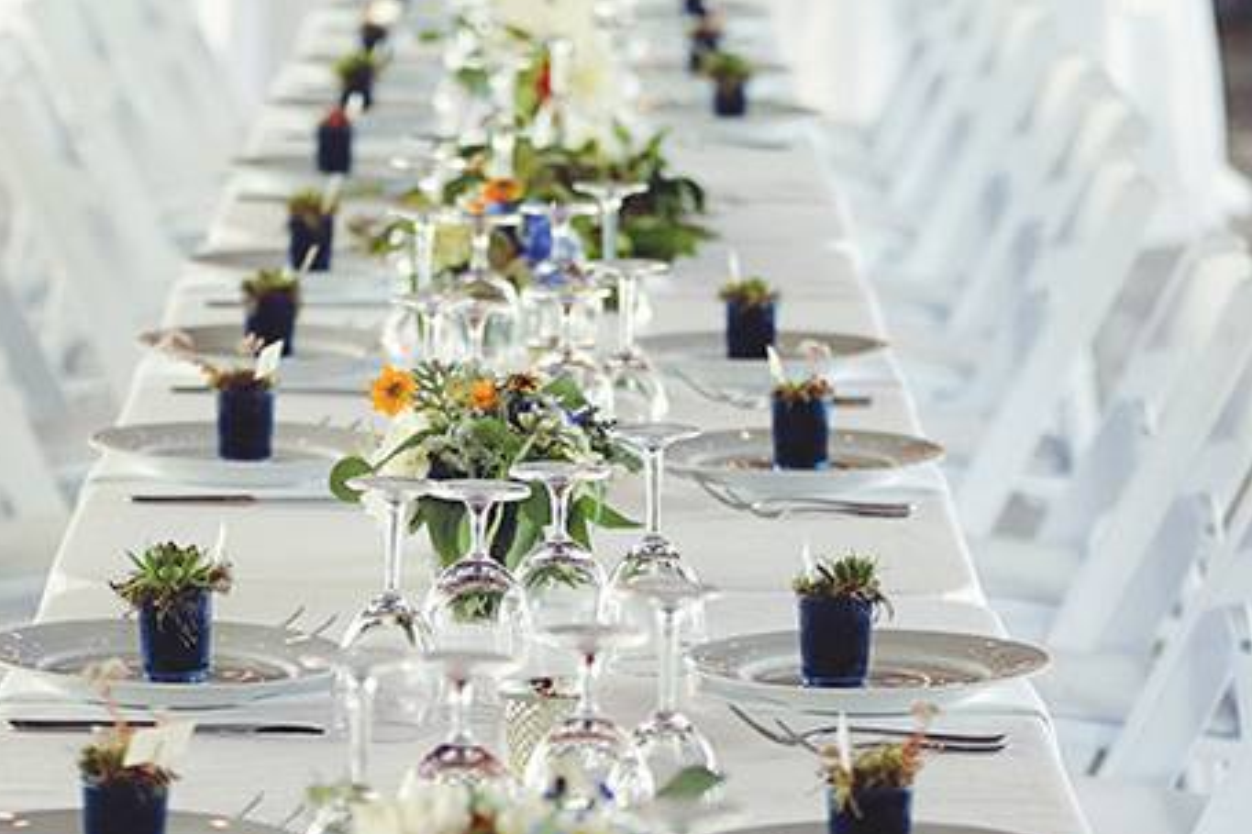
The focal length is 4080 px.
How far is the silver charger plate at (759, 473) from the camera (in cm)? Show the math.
Opposite edges: (665, 459), (942, 456)
Actual span: about 33.6 cm
Span in the image = sqrt((942 - 665)^2 + (459 - 456)^2) = 277 px
Distance = focal length * actual span / span in the image = 4080 * 33.6 / 277 = 494.9 cm
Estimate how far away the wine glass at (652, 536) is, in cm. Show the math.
Opposite edges: (655, 421), (657, 580)
Actual span: about 15.4 cm
Span in the image = sqrt((657 - 655)^2 + (580 - 421)^2) = 159 px
Distance = focal length * actual span / span in the image = 4080 * 15.4 / 159 = 395.2 cm
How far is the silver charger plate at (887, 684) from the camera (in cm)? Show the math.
Opposite edges: (694, 666), (1045, 666)
Actual span: about 33.4 cm
Span in the image = 1045 - 694 = 351 px
Distance = focal length * actual span / span in the image = 4080 * 33.4 / 351 = 388.2 cm
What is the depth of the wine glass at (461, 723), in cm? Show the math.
Opposite edges: (464, 649), (464, 780)
Actual span: about 9.5 cm
Span in the image = 780 - 649 = 131 px
Distance = focal length * actual span / span in the image = 4080 * 9.5 / 131 = 295.9 cm
